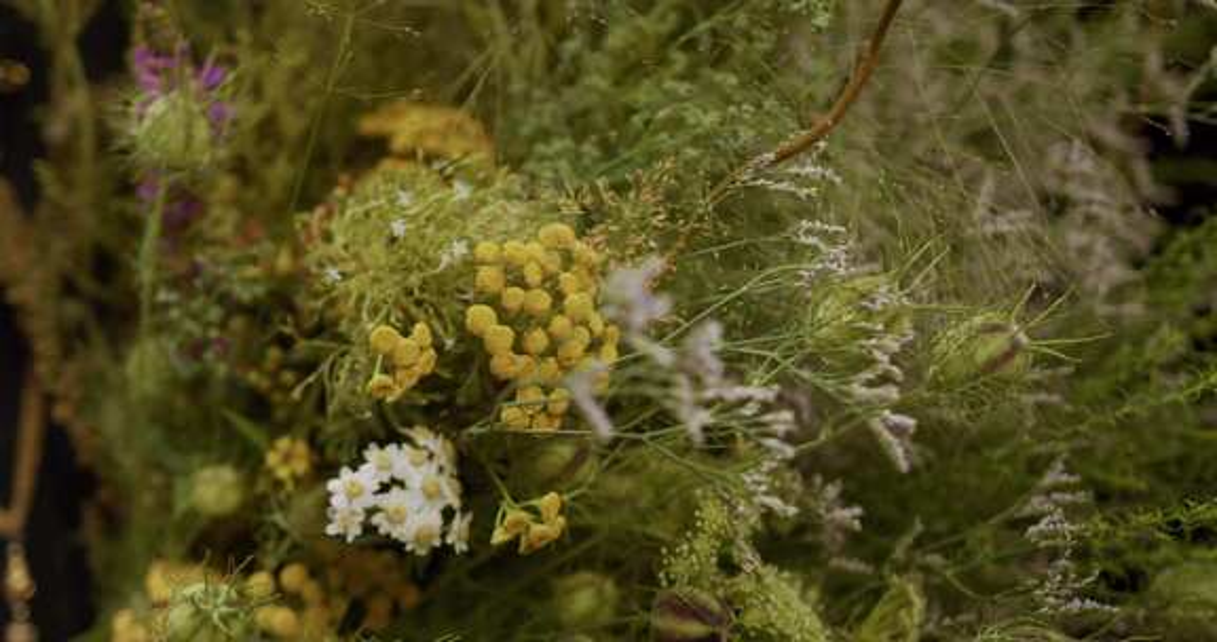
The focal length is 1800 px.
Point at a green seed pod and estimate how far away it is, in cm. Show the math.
Location: (981, 351)
Edges: (934, 357), (1030, 341)
Size in pixels = sqrt((1030 - 934)^2 + (357 - 341)^2) = 97 px
Actual size: about 2.9 cm
Distance from the camera = focal length * actual size / size in pixels = 1800 * 2.9 / 97 = 53.8 cm
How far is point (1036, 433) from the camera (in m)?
0.655
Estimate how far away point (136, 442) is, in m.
0.716
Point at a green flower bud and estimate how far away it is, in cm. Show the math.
Location: (174, 134)
Edges: (132, 136), (210, 129)
Size in pixels = sqrt((210 - 132)^2 + (136 - 129)^2) = 78 px
Actual size: about 2.7 cm
Distance from the camera = focal length * actual size / size in pixels = 1800 * 2.7 / 78 = 62.3 cm
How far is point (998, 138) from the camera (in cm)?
62.8
